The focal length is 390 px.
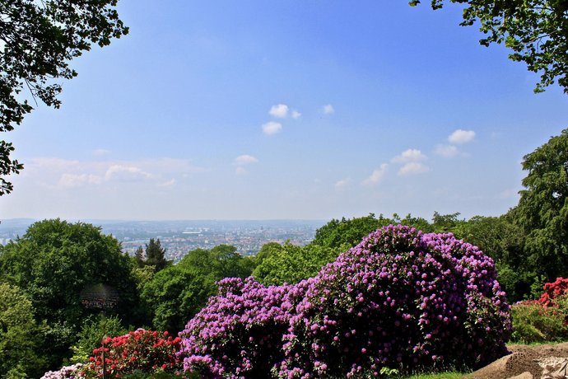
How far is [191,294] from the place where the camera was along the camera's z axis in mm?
31125

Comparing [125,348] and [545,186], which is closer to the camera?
[125,348]

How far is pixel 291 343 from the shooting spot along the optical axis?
7.09 m

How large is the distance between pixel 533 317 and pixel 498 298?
5246 millimetres

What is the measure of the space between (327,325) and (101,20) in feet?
22.9

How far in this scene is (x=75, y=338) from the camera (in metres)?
24.7

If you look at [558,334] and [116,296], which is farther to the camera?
[116,296]

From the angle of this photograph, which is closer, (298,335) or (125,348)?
(298,335)

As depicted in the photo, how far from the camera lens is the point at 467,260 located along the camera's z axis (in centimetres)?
754

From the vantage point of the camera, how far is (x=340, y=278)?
7254 mm

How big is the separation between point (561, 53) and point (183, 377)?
10102 millimetres

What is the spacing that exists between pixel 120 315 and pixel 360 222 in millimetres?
19926

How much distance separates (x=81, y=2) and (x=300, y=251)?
16351mm

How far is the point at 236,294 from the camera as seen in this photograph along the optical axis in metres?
8.56

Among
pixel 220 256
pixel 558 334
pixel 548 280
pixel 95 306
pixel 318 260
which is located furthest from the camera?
pixel 220 256

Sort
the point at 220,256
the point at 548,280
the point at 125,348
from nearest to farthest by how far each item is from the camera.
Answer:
the point at 125,348 < the point at 548,280 < the point at 220,256

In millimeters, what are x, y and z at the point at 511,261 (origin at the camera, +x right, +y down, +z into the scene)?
(14230, 4503, 24453)

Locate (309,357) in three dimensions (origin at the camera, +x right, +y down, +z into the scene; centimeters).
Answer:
(46, 299, 699)

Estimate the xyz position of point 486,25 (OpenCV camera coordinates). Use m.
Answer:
(4.66, -3.75, 8.98)

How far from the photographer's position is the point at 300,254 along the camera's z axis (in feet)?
68.1

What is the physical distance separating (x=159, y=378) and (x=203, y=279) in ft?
96.7

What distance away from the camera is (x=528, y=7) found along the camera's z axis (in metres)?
8.38

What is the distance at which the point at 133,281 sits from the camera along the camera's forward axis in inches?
1307
